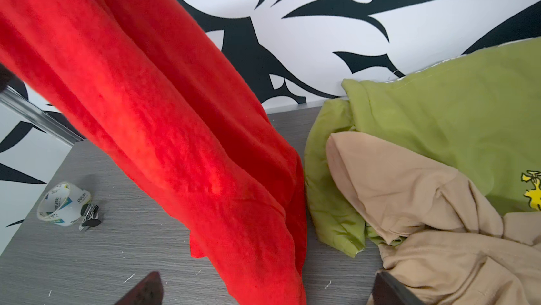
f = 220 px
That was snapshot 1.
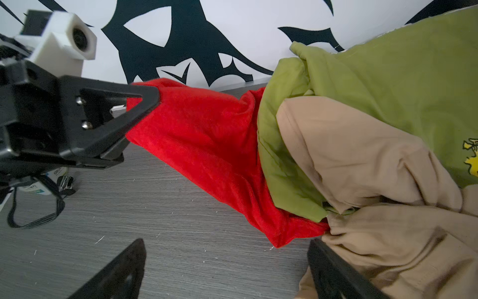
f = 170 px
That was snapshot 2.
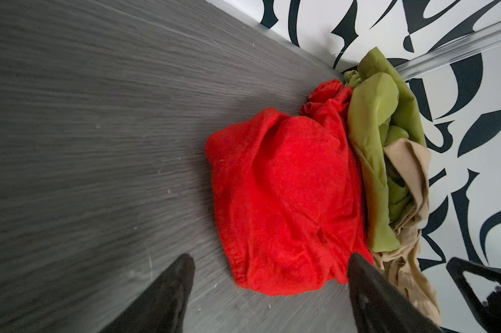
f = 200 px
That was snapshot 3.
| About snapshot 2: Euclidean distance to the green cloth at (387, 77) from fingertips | 31 cm |
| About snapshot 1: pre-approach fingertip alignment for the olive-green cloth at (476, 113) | 29 cm right / 0 cm up |
